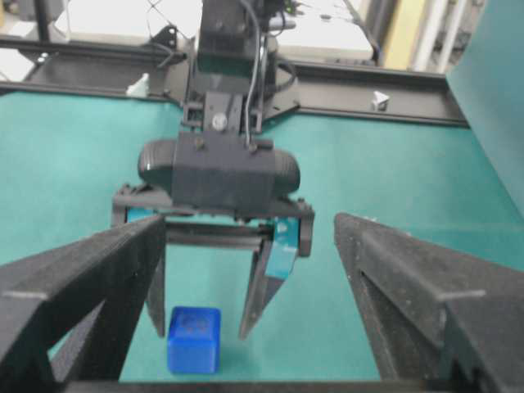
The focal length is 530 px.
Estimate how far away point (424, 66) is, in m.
1.904
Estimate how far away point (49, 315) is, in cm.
9.0
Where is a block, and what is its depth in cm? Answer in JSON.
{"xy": [194, 339], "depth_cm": 37.8}
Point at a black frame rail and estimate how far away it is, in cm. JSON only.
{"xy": [368, 98], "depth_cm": 81.7}
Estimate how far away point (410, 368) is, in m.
0.118
